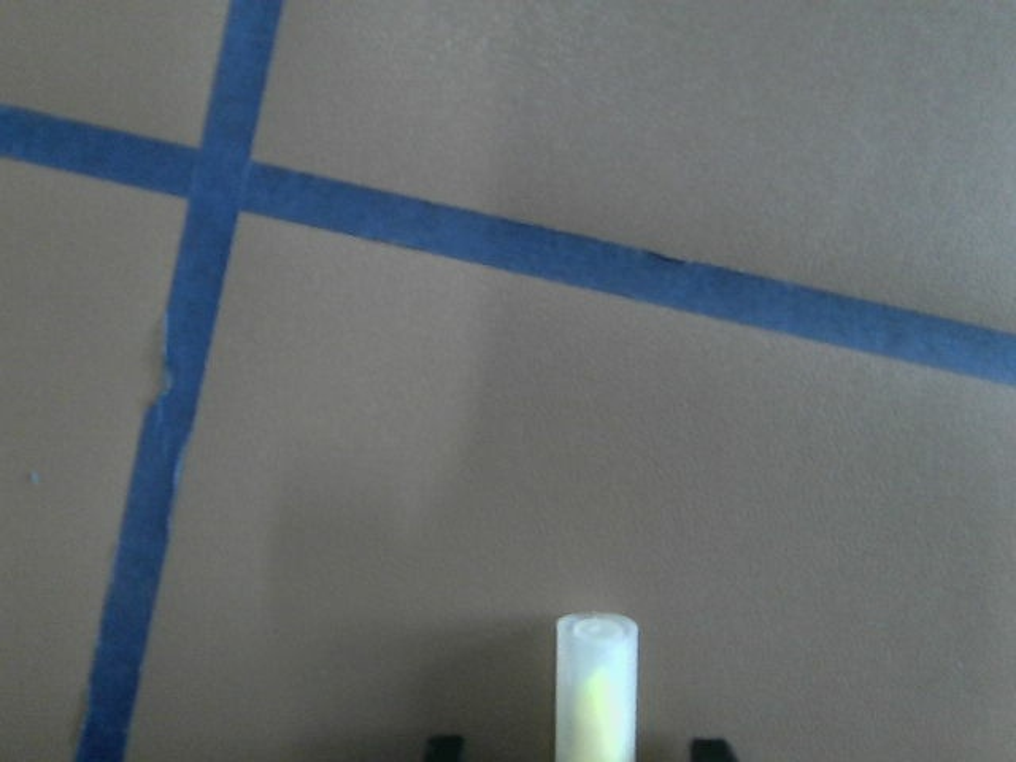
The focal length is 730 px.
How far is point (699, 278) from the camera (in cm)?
14.9
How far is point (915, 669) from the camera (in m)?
0.153
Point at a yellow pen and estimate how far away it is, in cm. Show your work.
Pixel: (600, 683)
Opposite edges: (556, 687), (637, 689)
Apparent size = √((637 − 556)² + (689 − 687)²) = 81 px
Actual size ≈ 1.6 cm
Distance = focal length × actual size ÷ apparent size = 730 × 1.6 ÷ 81 = 14.4 cm
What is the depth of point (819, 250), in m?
0.149
